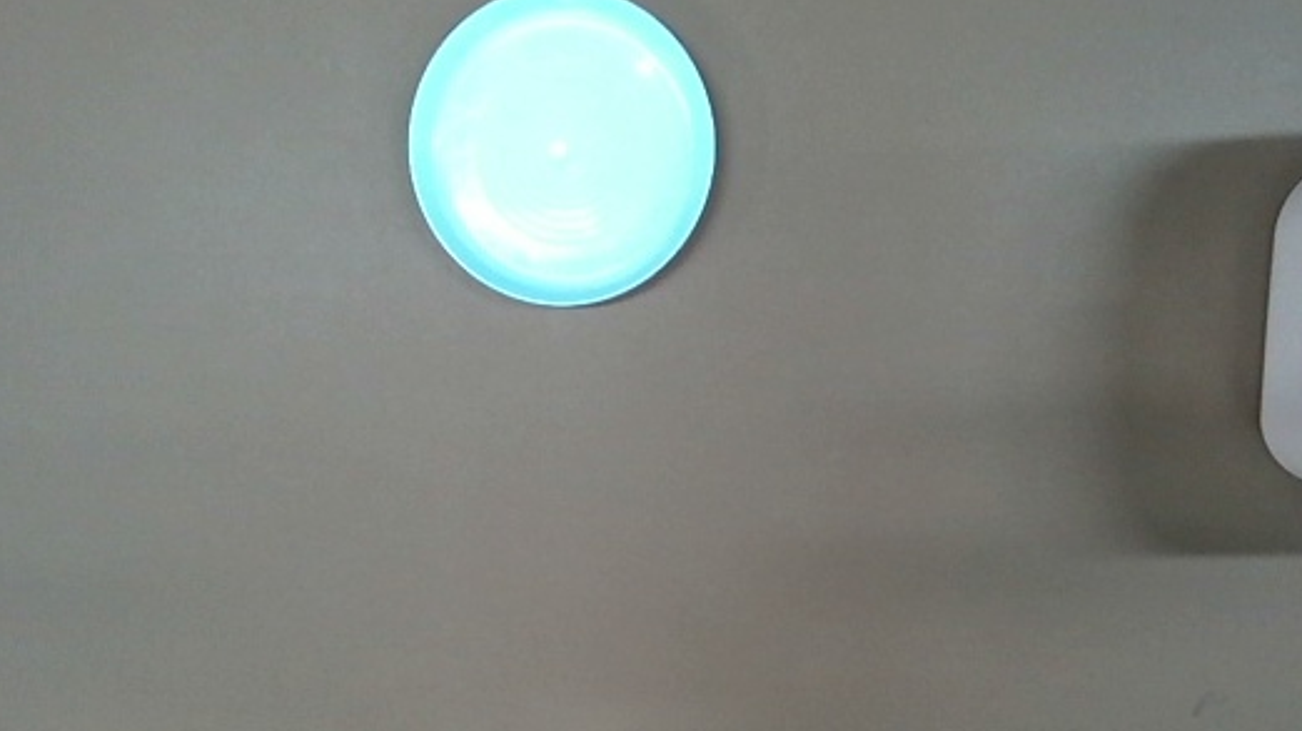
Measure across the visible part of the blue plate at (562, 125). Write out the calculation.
Real span ≈ 18.5 cm
Opposite edges: (410, 145), (714, 145)
Span in the image = 714 - 410 = 304 px
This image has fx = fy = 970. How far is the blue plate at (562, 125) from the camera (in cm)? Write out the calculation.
Distance = focal length · real span / span in the image = 970 · 18.5 / 304 = 59.0 cm
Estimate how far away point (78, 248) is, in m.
0.620
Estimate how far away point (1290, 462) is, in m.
0.575
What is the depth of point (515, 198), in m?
0.594
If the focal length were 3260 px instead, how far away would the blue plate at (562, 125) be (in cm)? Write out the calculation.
Distance = focal length · real span / span in the image = 3260 · 18.5 / 304 = 198.4 cm
